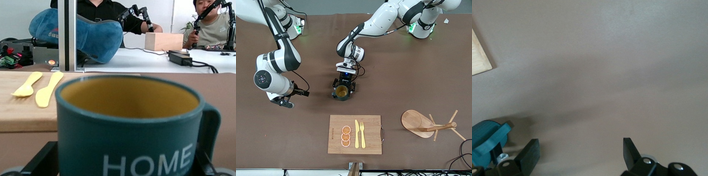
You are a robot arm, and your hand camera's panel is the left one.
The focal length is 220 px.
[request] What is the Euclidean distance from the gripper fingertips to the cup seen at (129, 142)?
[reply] My estimate: 8.5 cm.
